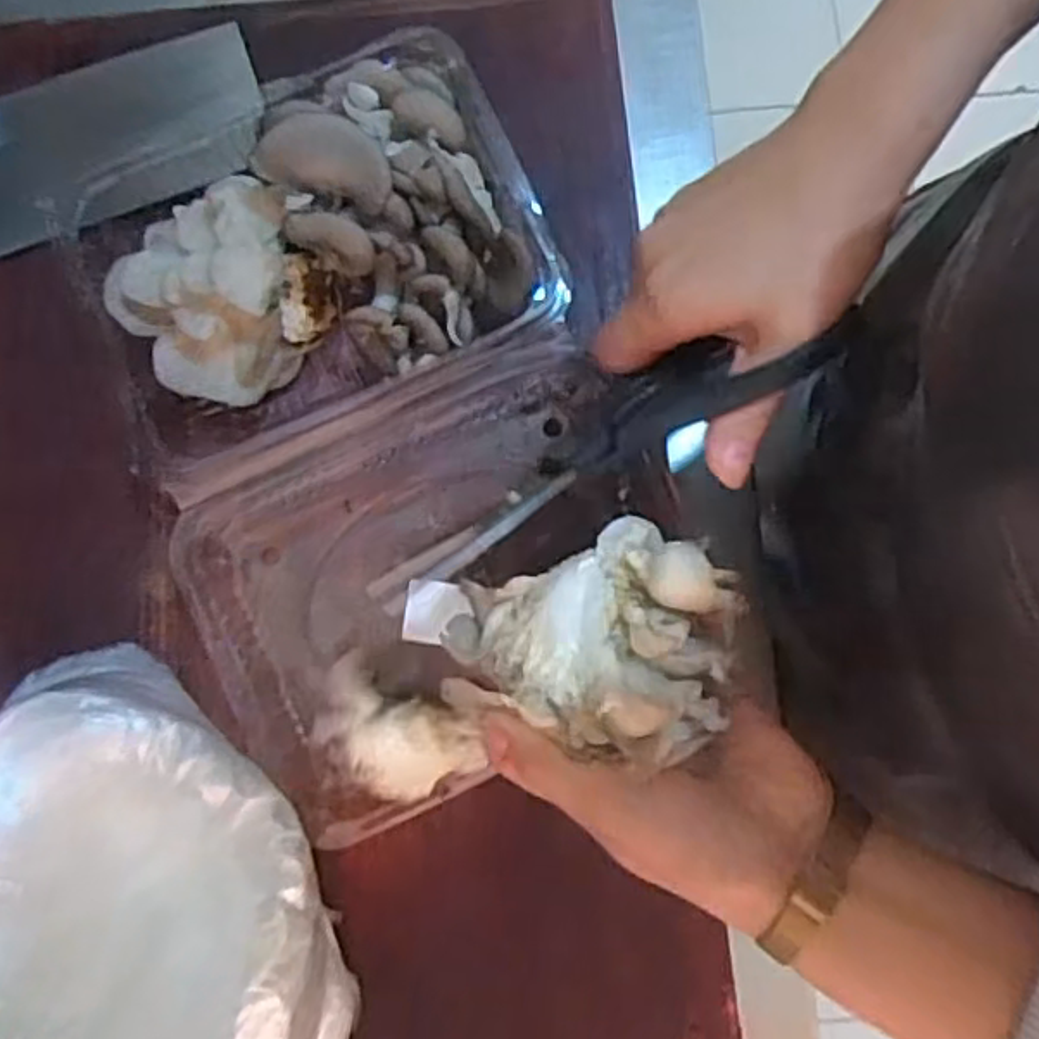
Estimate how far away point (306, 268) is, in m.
0.440
